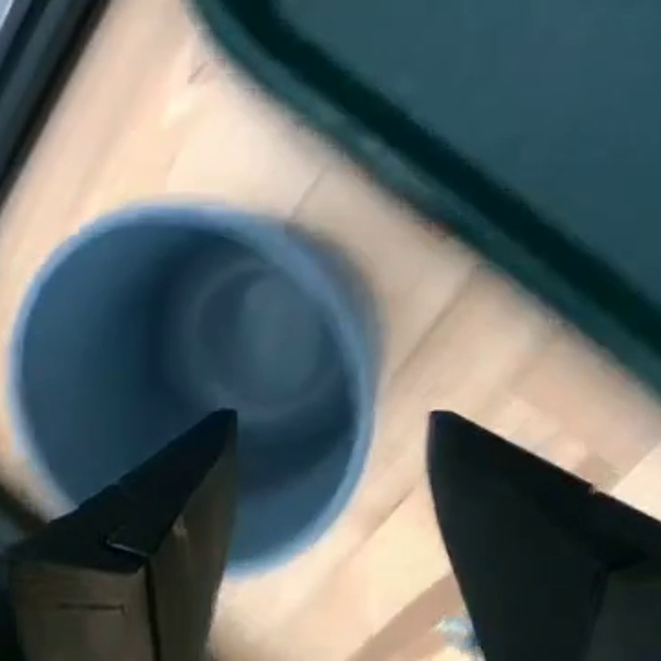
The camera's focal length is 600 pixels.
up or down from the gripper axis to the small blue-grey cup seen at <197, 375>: down
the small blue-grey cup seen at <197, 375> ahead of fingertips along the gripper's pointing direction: 111 mm
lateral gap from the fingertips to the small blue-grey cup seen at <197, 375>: 35 mm to the left
